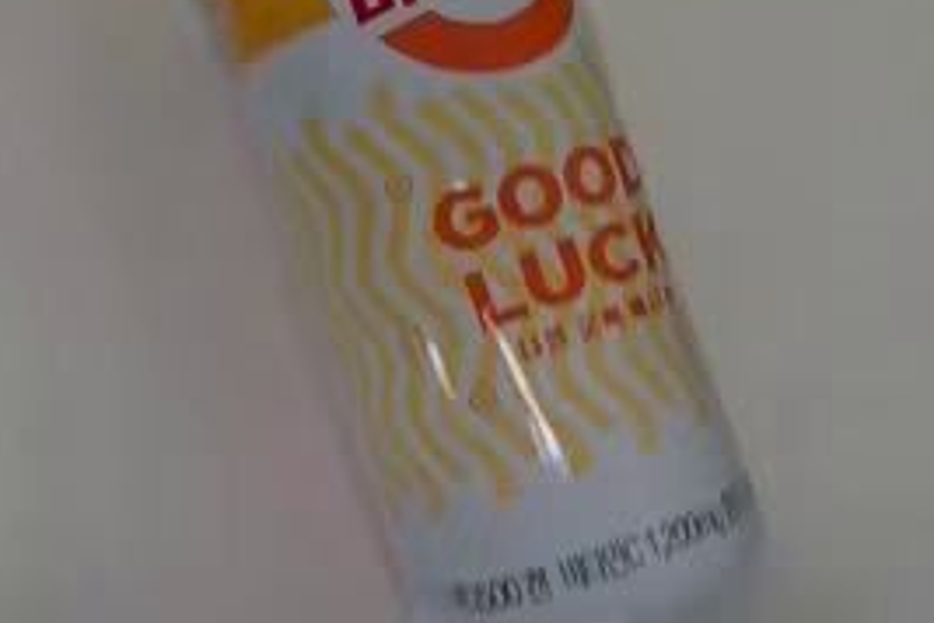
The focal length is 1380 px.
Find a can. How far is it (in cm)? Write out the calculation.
Position in the image: (512, 362)
Opposite edges: (276, 212), (610, 95)
Size in the image = √((610 − 276)² + (212 − 95)²) = 354 px
True size ≈ 4.7 cm
Depth = focal length × true size / size in the image = 1380 × 4.7 / 354 = 18.3 cm
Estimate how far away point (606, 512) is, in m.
0.171
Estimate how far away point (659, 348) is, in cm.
17.5
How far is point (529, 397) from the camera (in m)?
0.171
